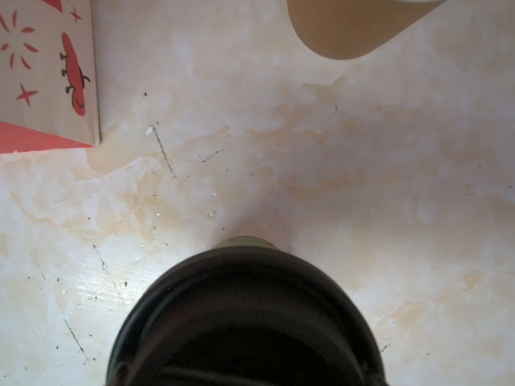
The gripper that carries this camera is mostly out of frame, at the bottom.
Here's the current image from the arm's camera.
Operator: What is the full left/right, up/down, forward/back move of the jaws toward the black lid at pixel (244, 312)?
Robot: 0.001 m to the right, then 0.032 m up, then 0.003 m back.
